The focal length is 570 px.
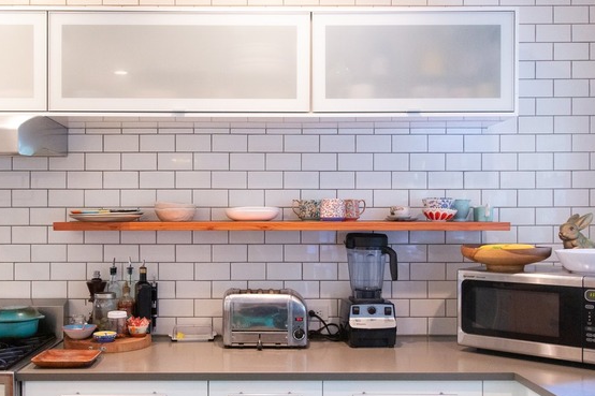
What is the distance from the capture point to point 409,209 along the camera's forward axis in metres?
2.73

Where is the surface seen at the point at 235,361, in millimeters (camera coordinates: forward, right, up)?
(2285, -251, -664)

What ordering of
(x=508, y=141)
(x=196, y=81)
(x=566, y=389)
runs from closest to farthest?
(x=566, y=389) → (x=196, y=81) → (x=508, y=141)

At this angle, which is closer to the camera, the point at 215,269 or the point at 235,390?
the point at 235,390

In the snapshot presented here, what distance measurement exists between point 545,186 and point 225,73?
1.66 meters

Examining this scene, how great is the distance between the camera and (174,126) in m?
2.75

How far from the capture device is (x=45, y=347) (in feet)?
8.10

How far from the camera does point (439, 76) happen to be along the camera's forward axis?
252 cm

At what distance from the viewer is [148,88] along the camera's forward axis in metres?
2.42

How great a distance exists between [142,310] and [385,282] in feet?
3.90

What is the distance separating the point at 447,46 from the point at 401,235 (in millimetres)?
904

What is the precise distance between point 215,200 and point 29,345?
1071mm

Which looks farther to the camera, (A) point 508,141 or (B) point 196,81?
(A) point 508,141

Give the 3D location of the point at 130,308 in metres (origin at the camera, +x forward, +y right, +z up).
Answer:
(2.66, -0.80, -0.53)

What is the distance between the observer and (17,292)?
2.70 m

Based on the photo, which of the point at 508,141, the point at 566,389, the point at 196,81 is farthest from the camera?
the point at 508,141

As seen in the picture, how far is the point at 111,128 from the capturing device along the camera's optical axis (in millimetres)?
2756

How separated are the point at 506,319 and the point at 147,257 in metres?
1.65

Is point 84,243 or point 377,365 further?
point 84,243

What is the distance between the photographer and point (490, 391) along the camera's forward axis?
2.20 metres

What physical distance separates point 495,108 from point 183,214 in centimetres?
144

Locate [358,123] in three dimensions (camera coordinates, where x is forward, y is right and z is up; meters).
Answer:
(2.83, 0.29, 0.36)

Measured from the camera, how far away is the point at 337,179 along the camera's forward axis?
2.85 m
